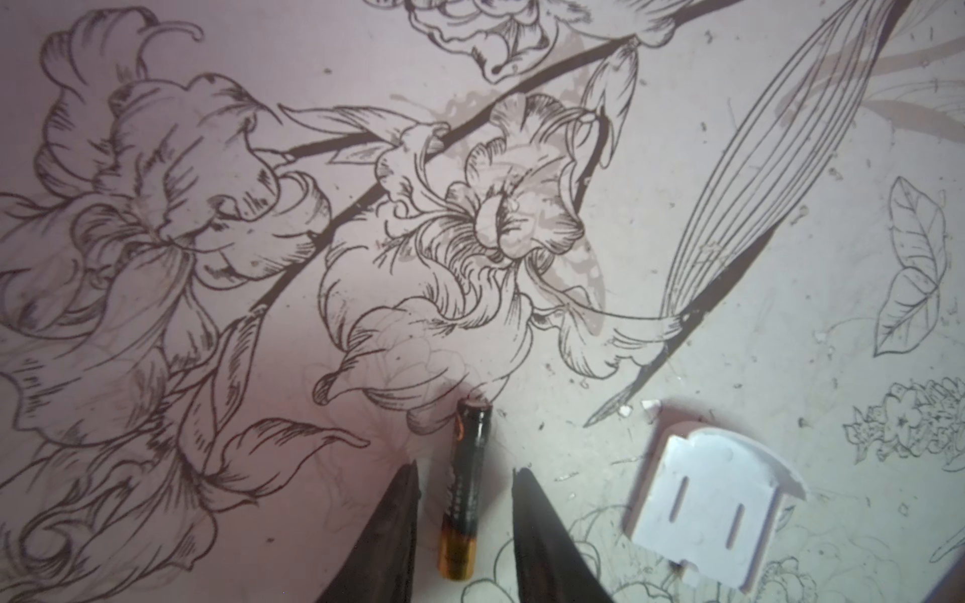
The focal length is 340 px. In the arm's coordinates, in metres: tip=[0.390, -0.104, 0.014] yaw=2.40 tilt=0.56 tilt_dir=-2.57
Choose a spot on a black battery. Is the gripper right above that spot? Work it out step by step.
Black battery: pixel (466, 491)
Spot straight below the gripper: (460, 490)
Gap right in the picture ≈ 0.001 m
Gap up in the picture ≈ 0.002 m
Picture right, in the arm's axes = (cos(yaw), sin(yaw)) = (cos(2.40), sin(2.40)) = (-0.737, 0.675)
Picture up, in the arm's axes = (-sin(yaw), cos(yaw)) = (-0.675, -0.737)
Move = gap right * picture right + gap up * picture up = 0.001 * (-0.737, 0.675) + 0.002 * (-0.675, -0.737) = (-0.002, -0.001) m
Target = tip + move = (0.390, -0.104) + (-0.002, -0.001) = (0.388, -0.105) m
Length of the move = sqrt((-0.002)^2 + (-0.001)^2) = 0.002 m
Lined up (within 0.02 m)? 0.002 < 0.02, so yes
